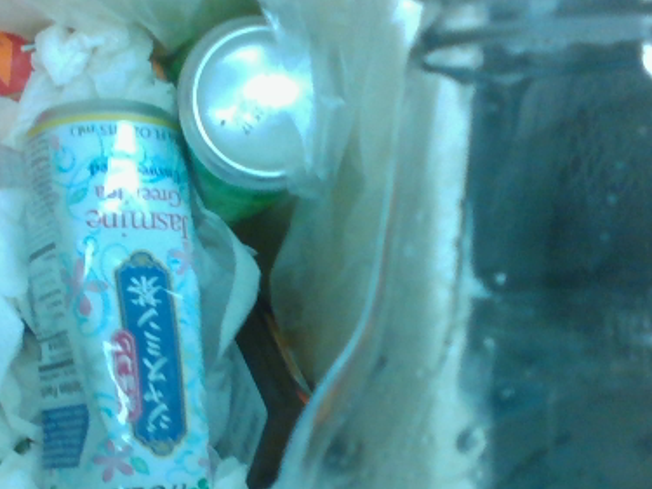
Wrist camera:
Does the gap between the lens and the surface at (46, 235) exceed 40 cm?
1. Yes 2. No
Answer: 2. No
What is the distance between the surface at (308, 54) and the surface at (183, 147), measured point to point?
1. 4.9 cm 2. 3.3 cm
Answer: 1. 4.9 cm
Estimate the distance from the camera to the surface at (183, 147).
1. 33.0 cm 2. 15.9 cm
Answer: 1. 33.0 cm
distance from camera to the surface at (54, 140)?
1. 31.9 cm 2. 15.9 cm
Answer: 1. 31.9 cm
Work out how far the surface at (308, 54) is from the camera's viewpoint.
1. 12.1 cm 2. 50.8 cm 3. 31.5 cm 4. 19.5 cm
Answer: 3. 31.5 cm
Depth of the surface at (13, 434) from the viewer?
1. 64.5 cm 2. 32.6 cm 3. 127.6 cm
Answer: 2. 32.6 cm
